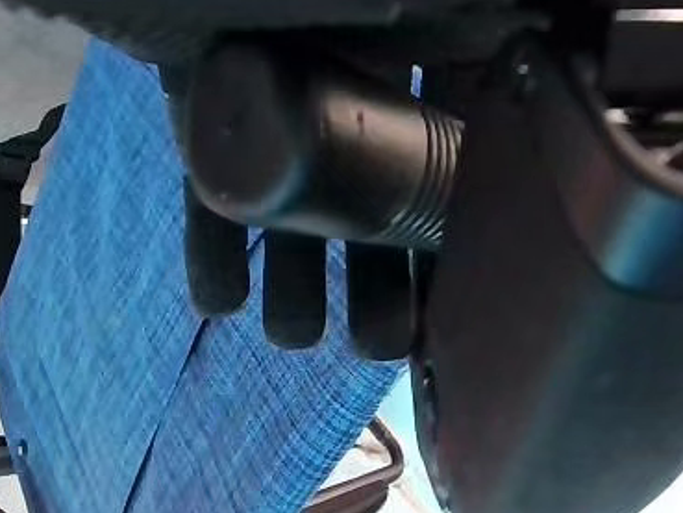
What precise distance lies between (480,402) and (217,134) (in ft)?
0.158

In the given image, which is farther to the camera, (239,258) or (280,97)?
(239,258)

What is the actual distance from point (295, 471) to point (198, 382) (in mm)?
78

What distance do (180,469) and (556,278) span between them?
0.854 ft

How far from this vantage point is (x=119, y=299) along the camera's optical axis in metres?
0.342

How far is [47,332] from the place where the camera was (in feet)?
1.382

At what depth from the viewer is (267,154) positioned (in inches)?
2.74

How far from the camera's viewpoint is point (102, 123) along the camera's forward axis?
0.348 metres

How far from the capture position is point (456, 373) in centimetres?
7.3

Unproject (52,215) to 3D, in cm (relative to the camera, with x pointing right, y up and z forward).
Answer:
(-21.2, 3.1, 41.7)

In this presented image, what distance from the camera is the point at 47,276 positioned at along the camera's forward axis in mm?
428

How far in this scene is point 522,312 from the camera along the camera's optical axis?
58 millimetres

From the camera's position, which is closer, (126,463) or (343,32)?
(343,32)

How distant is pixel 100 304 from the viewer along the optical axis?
0.362 metres

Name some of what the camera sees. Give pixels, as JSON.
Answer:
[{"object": "black cylindrical push handle", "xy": [322, 149]}]

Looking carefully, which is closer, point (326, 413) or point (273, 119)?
point (273, 119)

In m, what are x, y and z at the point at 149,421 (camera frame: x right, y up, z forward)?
(-0.103, -0.088, 0.305)
